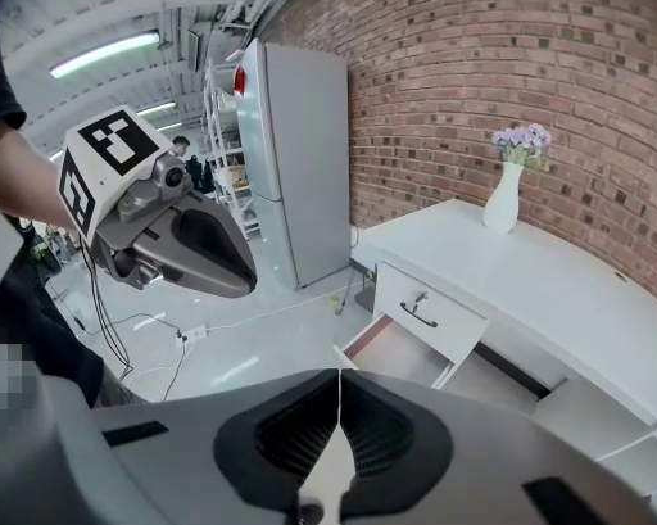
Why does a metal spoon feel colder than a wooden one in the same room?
Metal conducts heat away from your hand faster than wood does, so it feels colder even at the same temperature.
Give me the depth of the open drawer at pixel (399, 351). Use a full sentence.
The open drawer at pixel (399, 351) sits 66 cm from the camera.
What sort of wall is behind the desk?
The wall behind the desk is made of brick, or has a brick-patterned finish.
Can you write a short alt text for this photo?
Wide-angle view from a gripper in a bright room, with a second gripper held up at left, a fridge, and a desk with flowers on it.
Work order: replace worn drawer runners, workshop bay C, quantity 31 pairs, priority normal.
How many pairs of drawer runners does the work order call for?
31 pairs
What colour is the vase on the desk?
The vase is white.
